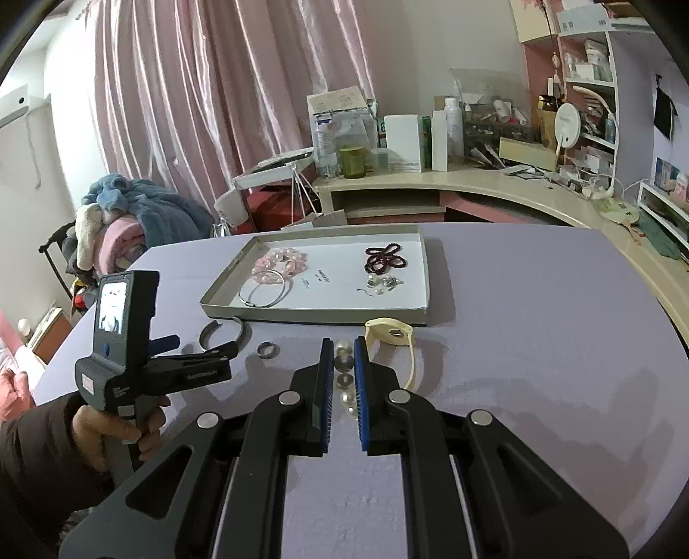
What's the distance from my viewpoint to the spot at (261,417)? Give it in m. 0.069m
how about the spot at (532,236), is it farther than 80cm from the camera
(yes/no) no
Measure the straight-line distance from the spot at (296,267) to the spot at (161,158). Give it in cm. 131.6cm
